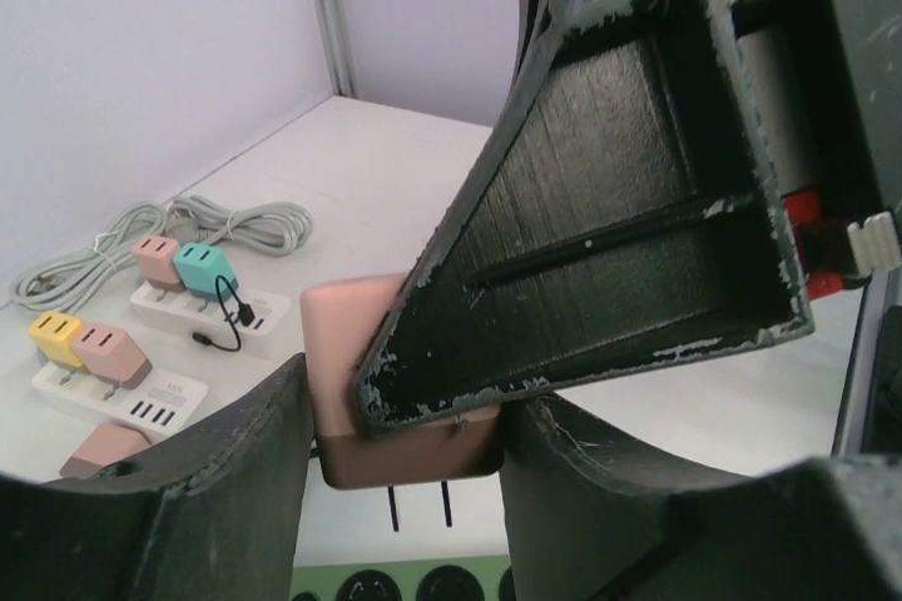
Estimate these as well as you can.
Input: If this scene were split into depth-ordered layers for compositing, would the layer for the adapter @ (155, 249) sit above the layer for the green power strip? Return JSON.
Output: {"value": "no"}
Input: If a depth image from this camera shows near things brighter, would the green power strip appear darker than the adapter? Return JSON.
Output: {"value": "no"}
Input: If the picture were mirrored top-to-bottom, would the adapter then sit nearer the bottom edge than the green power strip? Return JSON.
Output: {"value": "yes"}
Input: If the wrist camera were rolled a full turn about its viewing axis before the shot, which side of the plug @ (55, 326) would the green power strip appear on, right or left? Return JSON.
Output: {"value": "right"}
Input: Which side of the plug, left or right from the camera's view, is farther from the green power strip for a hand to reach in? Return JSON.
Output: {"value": "left"}
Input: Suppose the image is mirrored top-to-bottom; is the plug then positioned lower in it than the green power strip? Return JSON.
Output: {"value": "yes"}
